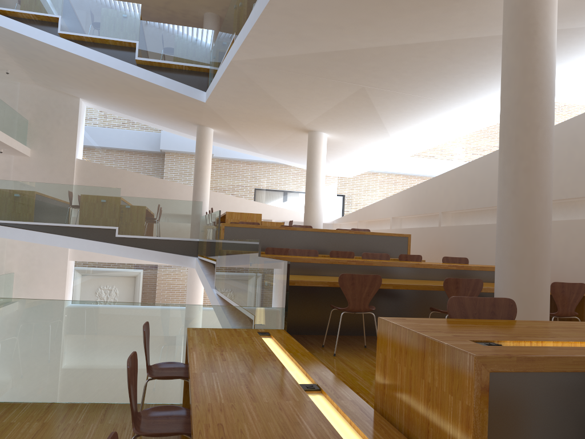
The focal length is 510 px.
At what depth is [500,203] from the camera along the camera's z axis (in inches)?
169

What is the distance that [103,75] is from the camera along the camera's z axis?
35.7 ft

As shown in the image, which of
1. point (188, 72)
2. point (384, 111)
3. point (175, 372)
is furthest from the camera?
point (188, 72)

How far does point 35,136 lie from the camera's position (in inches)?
542

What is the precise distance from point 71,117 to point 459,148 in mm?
10501

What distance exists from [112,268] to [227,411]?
13316 mm

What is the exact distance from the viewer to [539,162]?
162 inches

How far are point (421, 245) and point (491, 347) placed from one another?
330 inches

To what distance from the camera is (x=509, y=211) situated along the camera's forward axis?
419cm

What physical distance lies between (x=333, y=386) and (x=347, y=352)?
1980 mm

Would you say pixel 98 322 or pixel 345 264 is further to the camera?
pixel 345 264

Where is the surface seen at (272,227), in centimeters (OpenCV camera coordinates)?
(-32, 12, 805)

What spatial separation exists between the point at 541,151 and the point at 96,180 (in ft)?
41.2

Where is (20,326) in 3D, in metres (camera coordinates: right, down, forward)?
(-2.04, 0.80, 3.80)

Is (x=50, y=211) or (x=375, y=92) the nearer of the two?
(x=375, y=92)

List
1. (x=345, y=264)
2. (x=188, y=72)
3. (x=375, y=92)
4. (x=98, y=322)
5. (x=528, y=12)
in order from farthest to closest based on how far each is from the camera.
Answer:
(x=188, y=72) → (x=375, y=92) → (x=345, y=264) → (x=528, y=12) → (x=98, y=322)

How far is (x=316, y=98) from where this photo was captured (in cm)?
868

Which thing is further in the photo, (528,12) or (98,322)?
(528,12)

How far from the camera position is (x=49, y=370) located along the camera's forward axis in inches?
150

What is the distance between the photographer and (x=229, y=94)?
30.7ft

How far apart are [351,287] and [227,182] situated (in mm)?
11299

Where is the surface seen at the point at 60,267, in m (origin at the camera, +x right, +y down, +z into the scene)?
(-6.30, 1.31, 13.77)

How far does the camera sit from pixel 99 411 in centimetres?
368
